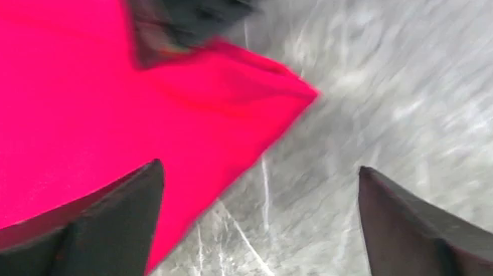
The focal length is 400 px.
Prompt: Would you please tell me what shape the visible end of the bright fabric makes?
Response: It comes to a pointed corner, roughly like a triangle.

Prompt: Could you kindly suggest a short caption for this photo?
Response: A gripper's view of vivid cloth on a worn grey surface.

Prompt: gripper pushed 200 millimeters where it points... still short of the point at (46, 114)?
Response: nope

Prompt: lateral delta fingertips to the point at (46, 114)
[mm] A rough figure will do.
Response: left: 141 millimeters

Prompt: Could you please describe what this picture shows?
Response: A bright pinkish-red cloth lies on a scuffed grey surface, with a blurry dark object at the top and two dark gripper fingers at the bottom edge.

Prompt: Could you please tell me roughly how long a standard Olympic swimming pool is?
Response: A standard Olympic swimming pool is 50 metres long.

